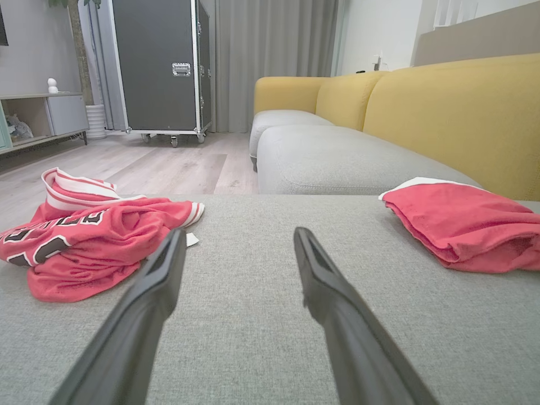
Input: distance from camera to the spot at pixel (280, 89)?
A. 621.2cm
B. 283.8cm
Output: B
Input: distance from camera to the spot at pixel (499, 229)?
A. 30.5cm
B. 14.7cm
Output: A
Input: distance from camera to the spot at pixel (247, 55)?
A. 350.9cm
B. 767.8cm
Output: A
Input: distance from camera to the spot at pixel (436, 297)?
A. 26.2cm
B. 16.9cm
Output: A
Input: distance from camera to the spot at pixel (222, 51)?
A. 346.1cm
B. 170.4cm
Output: A
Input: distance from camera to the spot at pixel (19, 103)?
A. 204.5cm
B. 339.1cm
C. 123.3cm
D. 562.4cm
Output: A
